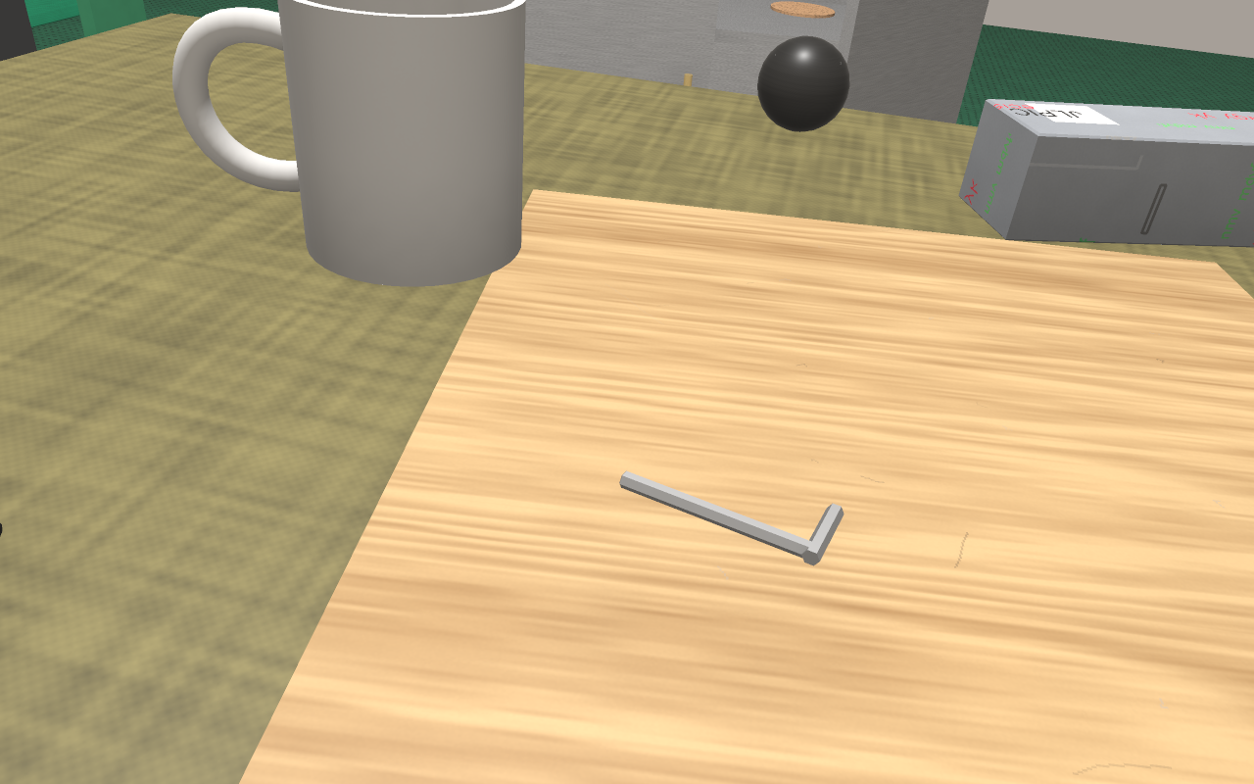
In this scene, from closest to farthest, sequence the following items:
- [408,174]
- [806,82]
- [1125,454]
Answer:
[1125,454]
[408,174]
[806,82]

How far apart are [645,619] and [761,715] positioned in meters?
0.03

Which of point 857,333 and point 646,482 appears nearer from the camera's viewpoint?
point 646,482

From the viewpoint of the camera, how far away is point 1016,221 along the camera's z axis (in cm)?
34.7

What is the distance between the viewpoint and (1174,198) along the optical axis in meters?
0.35

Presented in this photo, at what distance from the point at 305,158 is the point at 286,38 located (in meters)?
0.03

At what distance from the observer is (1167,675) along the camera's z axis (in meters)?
0.17

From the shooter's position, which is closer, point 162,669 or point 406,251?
point 162,669

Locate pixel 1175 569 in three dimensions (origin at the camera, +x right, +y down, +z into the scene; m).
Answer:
(0.117, 0.038, 0.201)

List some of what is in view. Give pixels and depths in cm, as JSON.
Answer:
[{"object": "ball", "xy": [803, 83], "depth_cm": 42.1}]

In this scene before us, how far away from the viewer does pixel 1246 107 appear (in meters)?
3.30

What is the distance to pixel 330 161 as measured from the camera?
266 millimetres

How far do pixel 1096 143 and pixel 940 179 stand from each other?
0.08 meters

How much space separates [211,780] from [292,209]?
228 millimetres

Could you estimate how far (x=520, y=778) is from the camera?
0.15 metres

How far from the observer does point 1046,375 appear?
267mm

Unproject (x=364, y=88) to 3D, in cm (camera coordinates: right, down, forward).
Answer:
(-7.0, -8.1, 25.1)

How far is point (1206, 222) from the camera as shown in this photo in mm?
356
